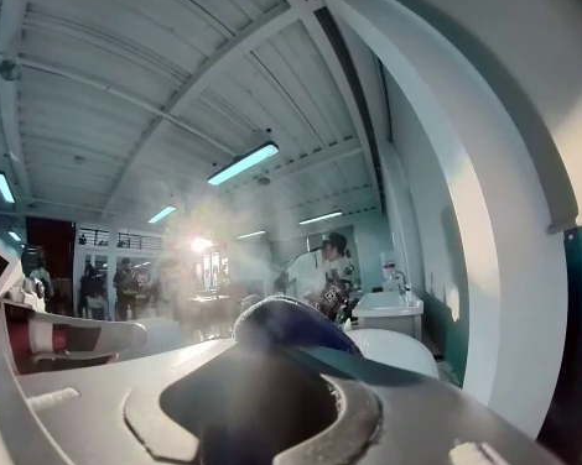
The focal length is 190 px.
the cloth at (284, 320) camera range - 0.10 metres
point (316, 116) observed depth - 2.18 metres
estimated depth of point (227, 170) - 2.37 metres
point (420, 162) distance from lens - 1.32 metres
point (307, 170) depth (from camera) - 2.98 metres
